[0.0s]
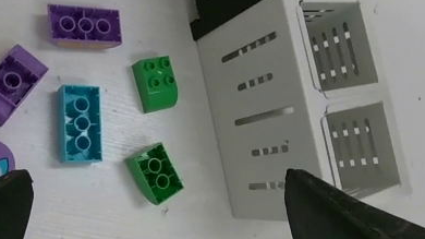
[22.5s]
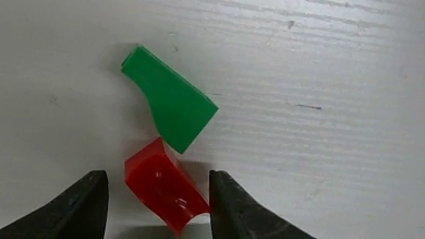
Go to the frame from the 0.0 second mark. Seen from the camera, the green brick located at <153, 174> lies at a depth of 38 centimeters.
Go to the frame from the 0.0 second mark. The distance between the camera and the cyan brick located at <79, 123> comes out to 36 centimeters.
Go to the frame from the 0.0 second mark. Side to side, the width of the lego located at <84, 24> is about 3 centimeters.
